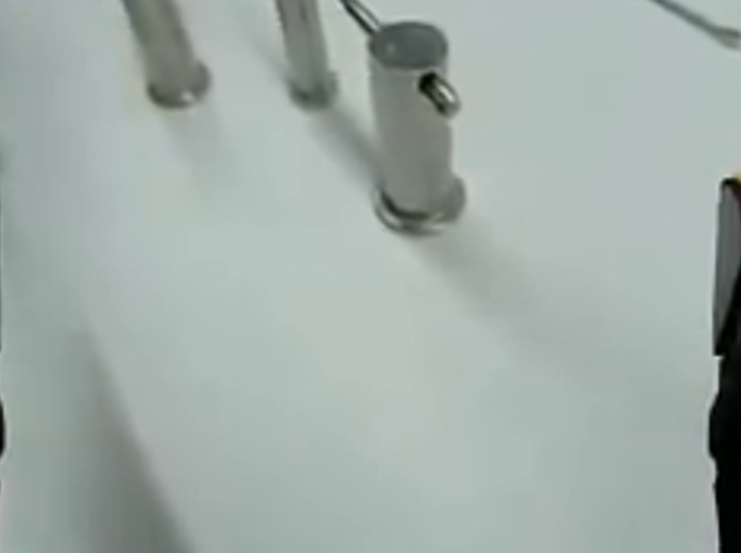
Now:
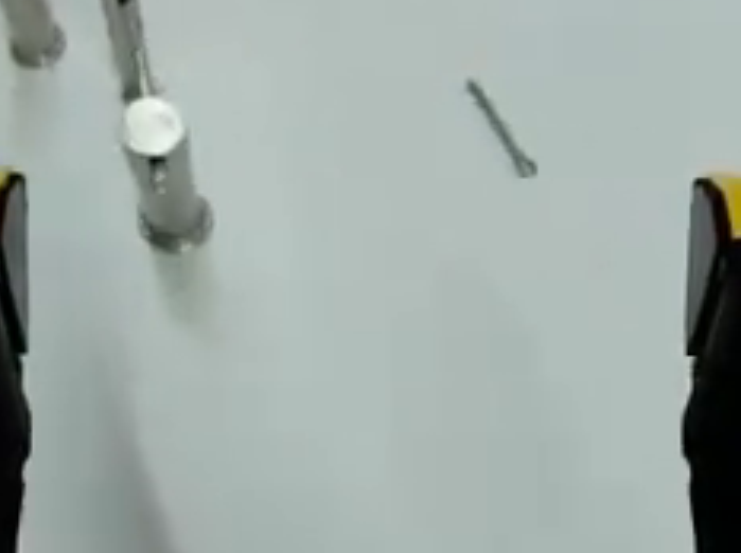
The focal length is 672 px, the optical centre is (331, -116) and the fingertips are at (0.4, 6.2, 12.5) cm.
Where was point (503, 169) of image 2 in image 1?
[708, 47]
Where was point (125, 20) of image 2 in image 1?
out of view
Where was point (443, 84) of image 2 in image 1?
out of view
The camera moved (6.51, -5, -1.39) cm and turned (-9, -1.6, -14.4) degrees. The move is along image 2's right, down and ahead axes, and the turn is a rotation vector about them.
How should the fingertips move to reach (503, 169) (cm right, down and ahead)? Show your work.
Same point in image 1: (708, 47)
Lens distortion: too large to triangulate
Depth by eye ≈ 23.7 cm
Right of the camera ≈ 6.6 cm
Down from the camera ≈ 11.0 cm
Offset = (right, down, depth) − fingertips = (6.6, 11.0, 23.7) − (0.4, 6.2, 12.5) = (6.2, 4.8, 11.2) cm
Is that point where the fingertips would close? no
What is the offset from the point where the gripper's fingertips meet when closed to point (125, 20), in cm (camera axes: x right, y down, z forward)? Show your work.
Same point in image 1: out of view, so can't triangulate
Depth by eye ≈ 22.4 cm
Right of the camera ≈ -7.2 cm
Down from the camera ≈ 4.8 cm
Offset = (right, down, depth) − fingertips = (-7.2, 4.8, 22.4) − (0.4, 6.2, 12.5) = (-7.6, -1.4, 9.9) cm
Is that point where the fingertips would close? no
